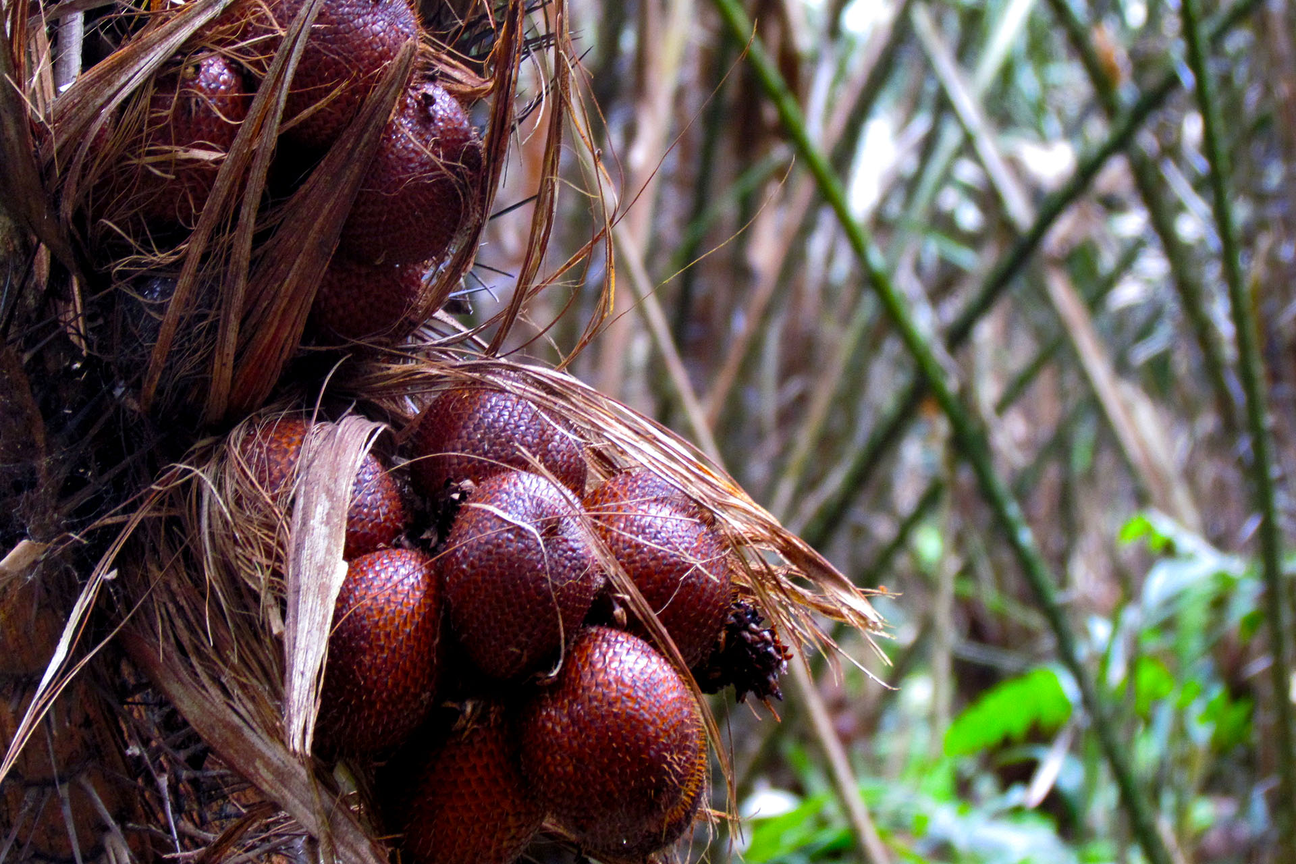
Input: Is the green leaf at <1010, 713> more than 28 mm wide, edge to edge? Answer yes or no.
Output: yes
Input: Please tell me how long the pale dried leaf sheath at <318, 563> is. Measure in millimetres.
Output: I'd say 97 mm.
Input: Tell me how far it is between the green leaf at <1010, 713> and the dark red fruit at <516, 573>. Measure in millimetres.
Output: approx 1211 mm
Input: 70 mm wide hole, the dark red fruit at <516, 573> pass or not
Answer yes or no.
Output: yes
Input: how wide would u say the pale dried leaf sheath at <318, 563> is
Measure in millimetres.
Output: Close to 16 mm.
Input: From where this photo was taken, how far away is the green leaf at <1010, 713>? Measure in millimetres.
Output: The green leaf at <1010, 713> sits about 1592 mm away.
